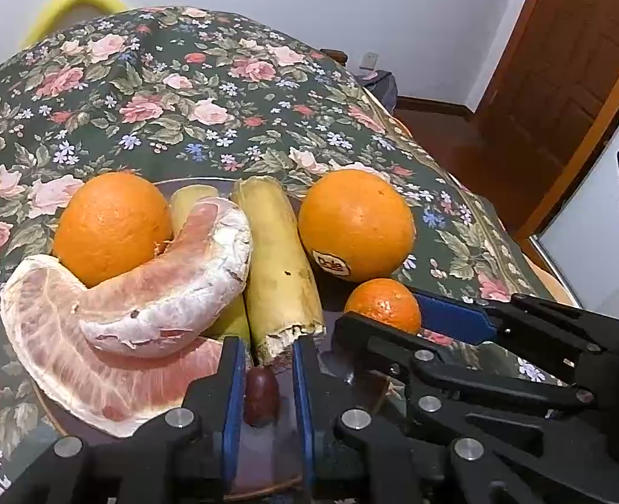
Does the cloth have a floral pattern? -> Yes, it does.
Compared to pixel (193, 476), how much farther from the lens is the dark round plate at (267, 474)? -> ~70 mm
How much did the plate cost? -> I can't tell the plate's price from the photo.
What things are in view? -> A dark plate of oranges, peeled citrus segments, yellowish cylindrical pieces and a small dark red fruit, on a floral cloth, with a black gripper in front and a door behind.
